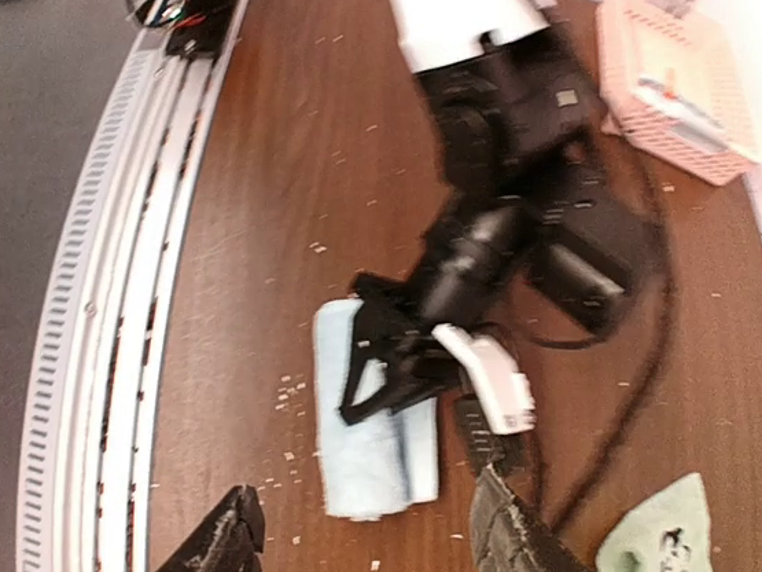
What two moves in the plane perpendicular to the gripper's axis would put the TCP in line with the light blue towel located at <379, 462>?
Right: 1.0cm and down: 16.0cm.

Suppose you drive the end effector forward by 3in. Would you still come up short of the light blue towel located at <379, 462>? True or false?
True.

